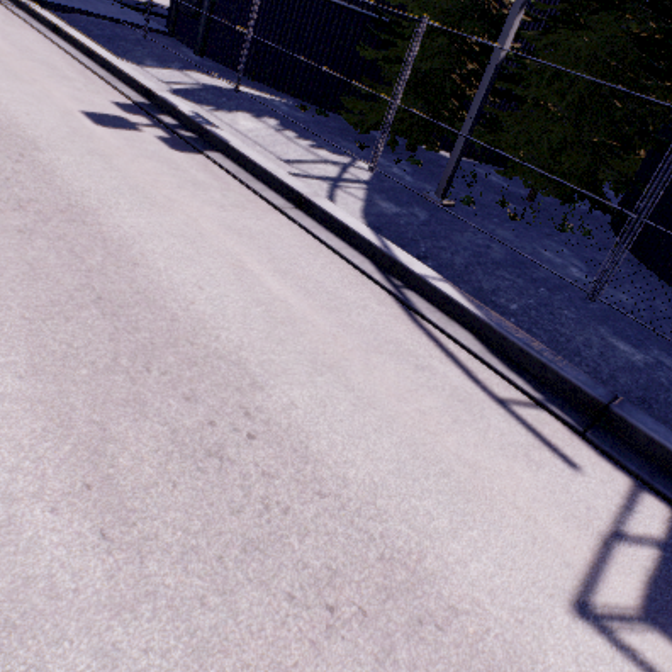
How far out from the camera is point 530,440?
16.5ft

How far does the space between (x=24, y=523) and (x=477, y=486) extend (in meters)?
3.00

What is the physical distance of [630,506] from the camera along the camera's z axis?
4.68 meters

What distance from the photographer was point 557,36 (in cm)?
1182

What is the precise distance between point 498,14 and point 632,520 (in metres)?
12.2

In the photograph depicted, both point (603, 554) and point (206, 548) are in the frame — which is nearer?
point (206, 548)

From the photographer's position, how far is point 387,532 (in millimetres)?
3669

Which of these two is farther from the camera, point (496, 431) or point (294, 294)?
point (294, 294)

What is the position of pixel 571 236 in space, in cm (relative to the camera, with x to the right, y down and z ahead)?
(546, -234, 1213)

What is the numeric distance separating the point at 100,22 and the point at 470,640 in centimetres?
1957

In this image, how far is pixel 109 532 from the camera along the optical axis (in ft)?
10.2

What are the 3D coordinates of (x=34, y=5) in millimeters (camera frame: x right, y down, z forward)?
(-8193, -9063, 14346)

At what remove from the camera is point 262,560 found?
3234 millimetres

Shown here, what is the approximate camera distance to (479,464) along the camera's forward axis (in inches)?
178

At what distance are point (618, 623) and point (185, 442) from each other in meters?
3.05

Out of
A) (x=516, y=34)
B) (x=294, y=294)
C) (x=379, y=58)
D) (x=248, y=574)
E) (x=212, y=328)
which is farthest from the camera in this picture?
(x=379, y=58)

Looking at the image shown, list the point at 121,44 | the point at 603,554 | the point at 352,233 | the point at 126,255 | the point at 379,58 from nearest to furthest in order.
the point at 603,554
the point at 126,255
the point at 352,233
the point at 379,58
the point at 121,44

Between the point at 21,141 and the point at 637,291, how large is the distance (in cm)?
1041

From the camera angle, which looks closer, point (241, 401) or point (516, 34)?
point (241, 401)

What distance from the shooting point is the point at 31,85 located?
9.24 metres

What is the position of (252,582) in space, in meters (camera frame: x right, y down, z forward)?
(-0.44, 1.30, 3.11)

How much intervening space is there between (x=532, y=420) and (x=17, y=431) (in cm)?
427

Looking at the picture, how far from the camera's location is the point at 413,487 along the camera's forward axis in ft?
13.4
